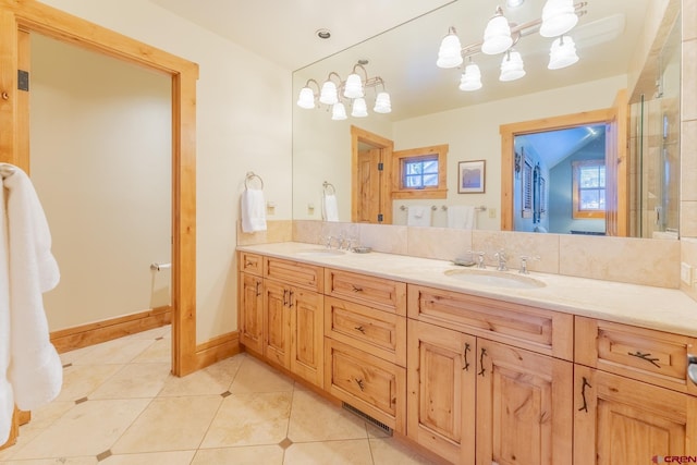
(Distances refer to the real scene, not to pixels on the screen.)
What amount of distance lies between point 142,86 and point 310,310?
2.71m

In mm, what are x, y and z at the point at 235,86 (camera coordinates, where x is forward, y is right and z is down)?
(2396, -905, -1172)

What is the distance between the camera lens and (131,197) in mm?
2797

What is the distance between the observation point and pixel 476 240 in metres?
1.76

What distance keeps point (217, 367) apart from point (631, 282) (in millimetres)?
2540

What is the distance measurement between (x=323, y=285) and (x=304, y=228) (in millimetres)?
1136

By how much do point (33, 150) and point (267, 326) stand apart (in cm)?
223

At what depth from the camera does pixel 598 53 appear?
4.75 ft

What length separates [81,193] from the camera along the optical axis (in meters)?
2.52

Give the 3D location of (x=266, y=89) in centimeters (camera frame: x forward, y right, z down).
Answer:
(262, -72, -125)

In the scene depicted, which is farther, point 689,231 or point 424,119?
point 424,119

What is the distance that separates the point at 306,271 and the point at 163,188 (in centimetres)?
207

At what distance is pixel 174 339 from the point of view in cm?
212

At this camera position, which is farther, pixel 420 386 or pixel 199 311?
pixel 199 311

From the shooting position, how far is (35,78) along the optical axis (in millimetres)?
2271

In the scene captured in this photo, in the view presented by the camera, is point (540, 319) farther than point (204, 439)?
No

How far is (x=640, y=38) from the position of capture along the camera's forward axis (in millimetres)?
1383

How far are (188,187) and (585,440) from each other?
2433 millimetres

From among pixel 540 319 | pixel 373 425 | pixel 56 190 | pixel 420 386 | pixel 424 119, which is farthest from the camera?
pixel 56 190

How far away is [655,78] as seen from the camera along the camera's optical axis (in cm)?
131

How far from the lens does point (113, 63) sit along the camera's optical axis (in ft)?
8.65

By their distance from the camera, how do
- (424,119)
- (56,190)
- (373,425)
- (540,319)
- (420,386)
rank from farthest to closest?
(56,190) → (424,119) → (373,425) → (420,386) → (540,319)

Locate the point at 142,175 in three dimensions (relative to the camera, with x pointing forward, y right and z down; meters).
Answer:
(2.85, -1.97, -0.54)
